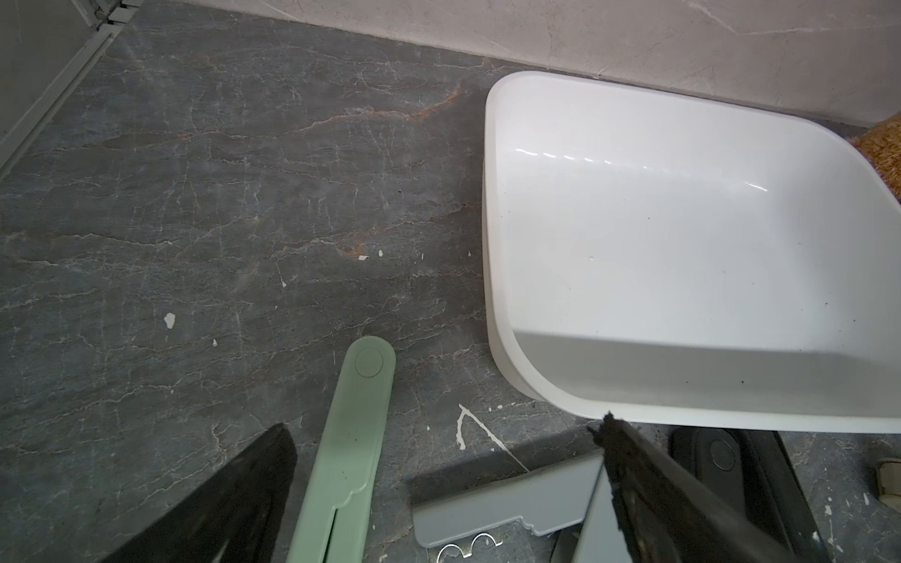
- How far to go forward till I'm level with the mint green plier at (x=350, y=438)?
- 53 millimeters
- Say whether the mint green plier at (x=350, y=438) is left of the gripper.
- yes
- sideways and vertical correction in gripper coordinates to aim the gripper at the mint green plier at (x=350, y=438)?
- left: 54 millimeters and down: 67 millimeters
